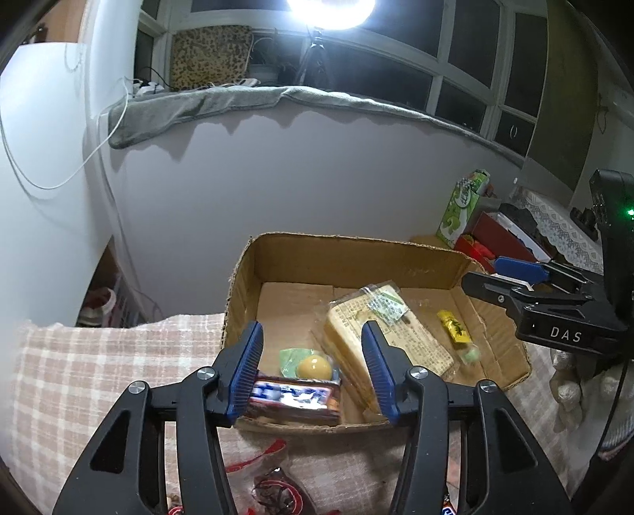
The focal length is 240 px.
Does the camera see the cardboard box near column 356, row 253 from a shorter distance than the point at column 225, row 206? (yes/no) Yes
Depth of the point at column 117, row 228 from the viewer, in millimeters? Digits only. 494
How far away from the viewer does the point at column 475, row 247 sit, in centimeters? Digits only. 72.6
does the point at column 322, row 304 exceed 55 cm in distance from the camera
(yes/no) No
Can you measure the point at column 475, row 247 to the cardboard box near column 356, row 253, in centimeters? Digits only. 71.5
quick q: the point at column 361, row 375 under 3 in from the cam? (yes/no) No
